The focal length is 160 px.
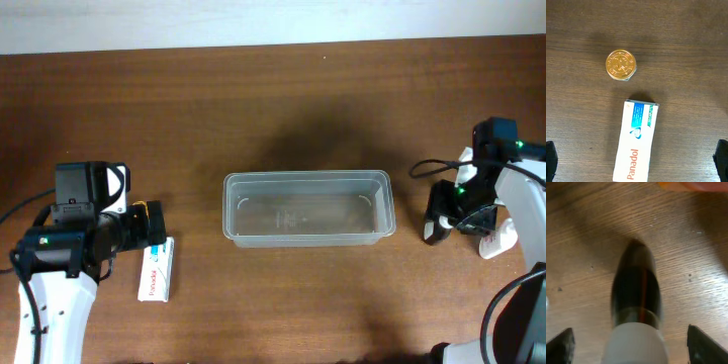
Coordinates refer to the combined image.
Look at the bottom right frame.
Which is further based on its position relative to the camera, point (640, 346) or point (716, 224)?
point (716, 224)

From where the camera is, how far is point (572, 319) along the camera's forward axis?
7.87 inches

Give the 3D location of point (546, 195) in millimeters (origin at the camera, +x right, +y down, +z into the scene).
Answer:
(-77, -66, 133)

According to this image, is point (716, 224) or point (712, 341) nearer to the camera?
point (712, 341)

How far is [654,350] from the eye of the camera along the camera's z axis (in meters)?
0.069

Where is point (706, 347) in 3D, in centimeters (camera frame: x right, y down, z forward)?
(3.0, 3.2, 7.3)

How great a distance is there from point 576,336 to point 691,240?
183 millimetres

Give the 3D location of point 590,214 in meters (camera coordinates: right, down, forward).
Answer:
(-0.041, -0.051, 0.140)

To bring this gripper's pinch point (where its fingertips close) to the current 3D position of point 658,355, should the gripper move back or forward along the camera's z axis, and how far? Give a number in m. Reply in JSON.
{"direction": "back", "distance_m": 0.026}

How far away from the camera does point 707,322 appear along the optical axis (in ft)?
0.636

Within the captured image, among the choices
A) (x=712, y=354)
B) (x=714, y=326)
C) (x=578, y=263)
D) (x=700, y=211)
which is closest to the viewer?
(x=712, y=354)

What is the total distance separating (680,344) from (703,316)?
2.07 inches

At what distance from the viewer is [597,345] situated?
221 millimetres

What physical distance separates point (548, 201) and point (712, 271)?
162 millimetres

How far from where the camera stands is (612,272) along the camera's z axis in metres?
0.166

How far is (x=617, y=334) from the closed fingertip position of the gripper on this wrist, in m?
0.018

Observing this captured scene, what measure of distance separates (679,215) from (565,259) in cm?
11.5

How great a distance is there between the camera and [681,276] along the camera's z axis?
0.545ft

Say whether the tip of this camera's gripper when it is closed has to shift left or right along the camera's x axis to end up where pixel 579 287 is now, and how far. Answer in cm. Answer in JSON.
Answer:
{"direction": "left", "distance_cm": 5.6}

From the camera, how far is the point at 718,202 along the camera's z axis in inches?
5.24

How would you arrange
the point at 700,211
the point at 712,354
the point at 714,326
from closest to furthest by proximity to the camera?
1. the point at 712,354
2. the point at 700,211
3. the point at 714,326

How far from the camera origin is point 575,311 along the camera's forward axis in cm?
19.3

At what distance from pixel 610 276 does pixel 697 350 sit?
11.0 cm

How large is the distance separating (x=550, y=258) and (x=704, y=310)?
17.3cm

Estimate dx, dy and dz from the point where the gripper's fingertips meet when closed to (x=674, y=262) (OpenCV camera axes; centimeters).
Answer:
(4.2, -4.5, 6.4)

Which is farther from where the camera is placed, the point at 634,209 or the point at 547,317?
the point at 547,317

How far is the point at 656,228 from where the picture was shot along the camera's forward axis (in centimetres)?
14.4
